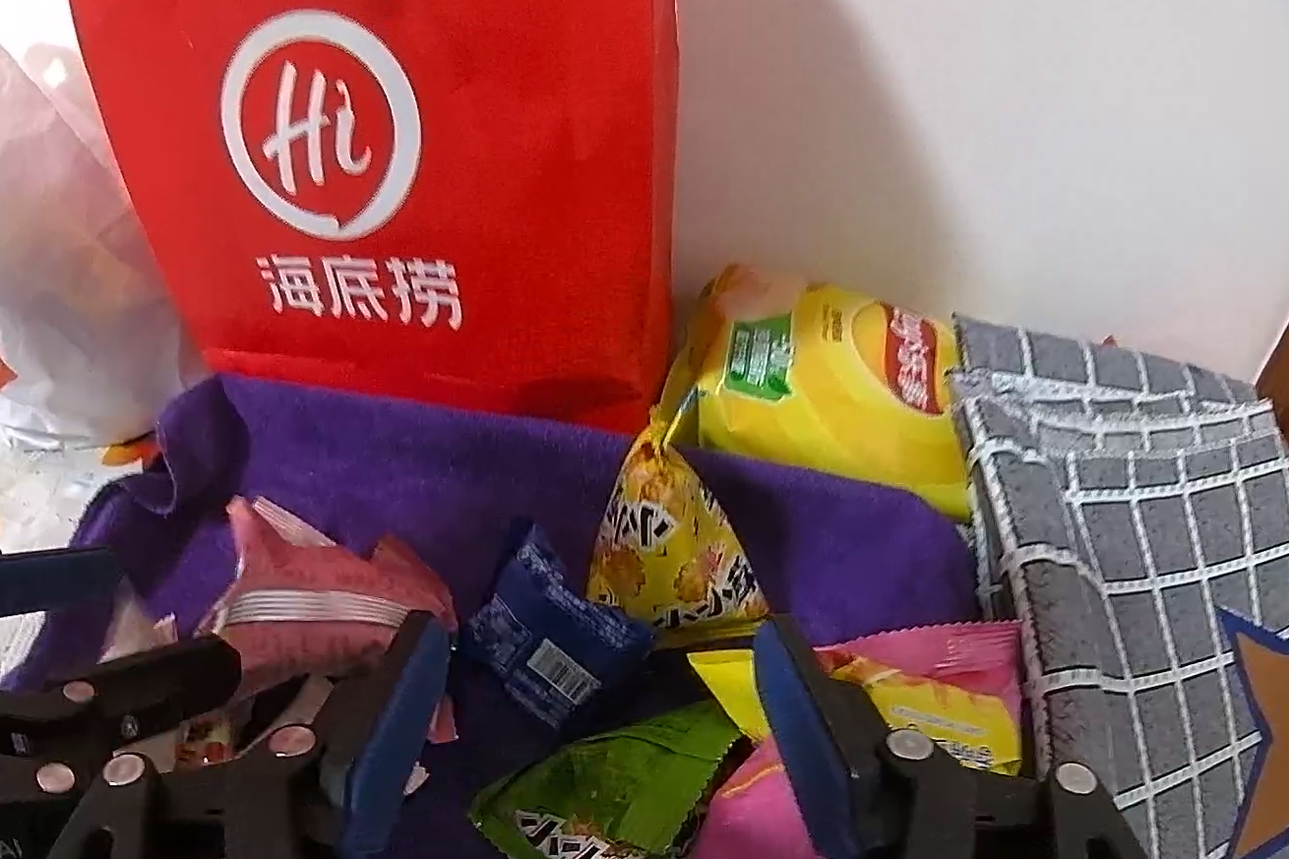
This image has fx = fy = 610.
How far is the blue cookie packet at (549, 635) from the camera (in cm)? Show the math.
Physical size ≈ 5.0 cm
Endpoints: (494, 587), (611, 691)
Size in pixels = √((611 - 494)² + (691 - 587)²) = 157 px
Depth = focal length × physical size / size in pixels = 610 × 5.0 / 157 = 19.4 cm
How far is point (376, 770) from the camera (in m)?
0.07
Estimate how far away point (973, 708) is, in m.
0.11
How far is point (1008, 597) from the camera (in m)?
0.16
